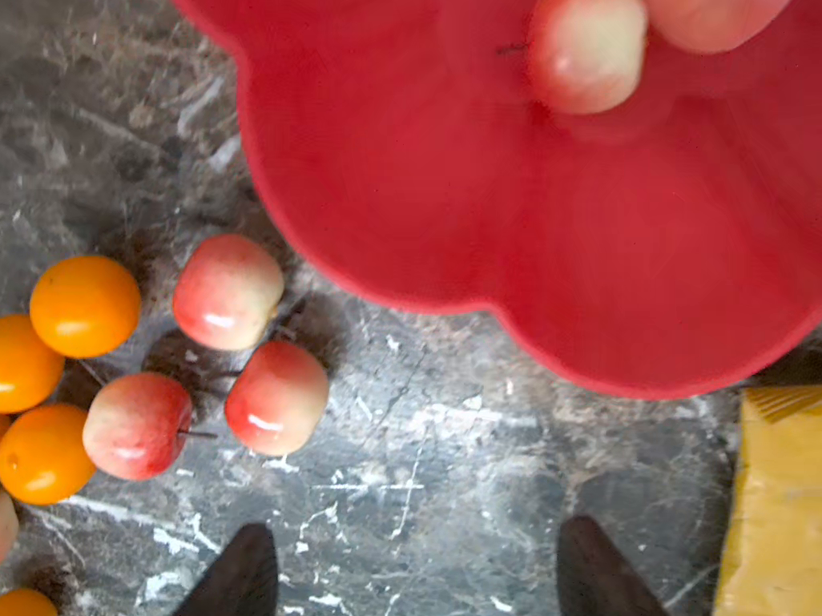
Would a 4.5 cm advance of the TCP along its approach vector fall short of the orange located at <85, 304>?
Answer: Yes.
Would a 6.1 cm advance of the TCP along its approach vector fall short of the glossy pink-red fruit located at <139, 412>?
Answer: Yes.
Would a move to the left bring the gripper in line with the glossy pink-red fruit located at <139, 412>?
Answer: Yes.
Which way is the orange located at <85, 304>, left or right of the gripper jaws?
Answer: My answer: left.
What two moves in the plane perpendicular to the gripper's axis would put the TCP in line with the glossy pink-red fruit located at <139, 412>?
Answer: Move 9.6 cm to the left and 4.2 cm down.
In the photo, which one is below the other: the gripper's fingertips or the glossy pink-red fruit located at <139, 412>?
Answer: The gripper's fingertips appear below the glossy pink-red fruit located at <139, 412> in the photo.
